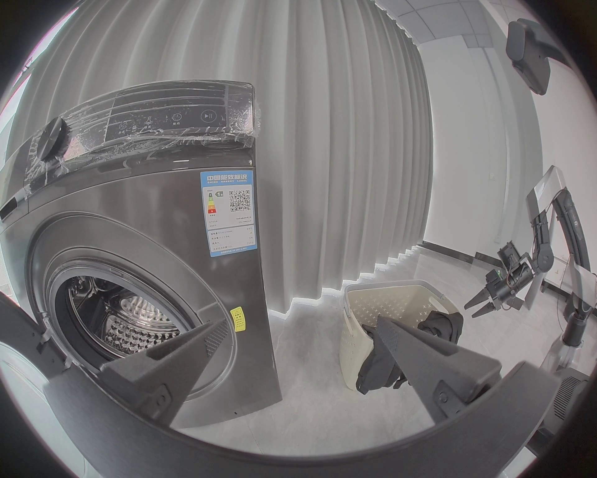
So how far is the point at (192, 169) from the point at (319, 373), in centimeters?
Looks like 76.6 cm.
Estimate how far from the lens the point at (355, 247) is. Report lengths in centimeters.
Its depth is about 109.2 cm.
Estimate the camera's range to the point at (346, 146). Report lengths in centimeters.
That's 79.3 cm.
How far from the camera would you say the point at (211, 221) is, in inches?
7.5 in from the camera.
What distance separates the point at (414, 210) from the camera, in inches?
It's roughly 59.3 in from the lens.
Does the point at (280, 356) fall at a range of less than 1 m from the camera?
Yes
